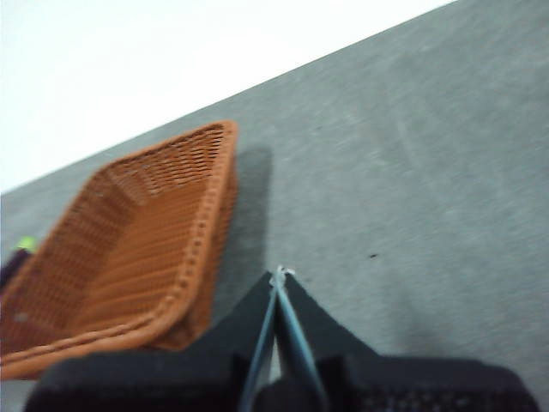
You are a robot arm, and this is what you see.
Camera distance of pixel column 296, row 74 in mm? Approx. 695mm
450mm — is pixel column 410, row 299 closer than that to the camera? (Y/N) Y
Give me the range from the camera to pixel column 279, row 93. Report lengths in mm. Approx. 645mm
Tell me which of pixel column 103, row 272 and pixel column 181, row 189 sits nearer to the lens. Pixel column 103, row 272
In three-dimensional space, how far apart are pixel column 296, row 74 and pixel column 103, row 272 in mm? Approx. 476mm
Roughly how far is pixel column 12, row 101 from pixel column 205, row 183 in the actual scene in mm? Approx. 496mm
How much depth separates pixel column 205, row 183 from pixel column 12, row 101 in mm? Approx. 248mm
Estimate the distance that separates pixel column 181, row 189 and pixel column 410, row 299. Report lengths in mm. Approx. 295mm
